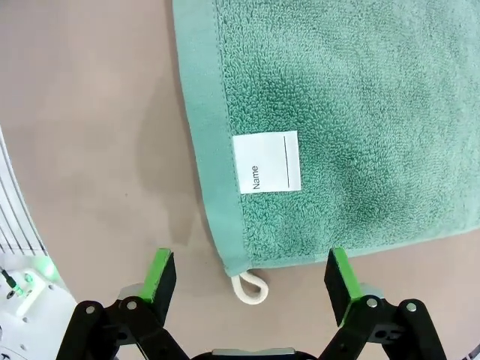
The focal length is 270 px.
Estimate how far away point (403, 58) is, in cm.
11.1
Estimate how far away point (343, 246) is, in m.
0.160
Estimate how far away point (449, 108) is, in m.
0.122
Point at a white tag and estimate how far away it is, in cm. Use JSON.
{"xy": [268, 162], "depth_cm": 13.4}
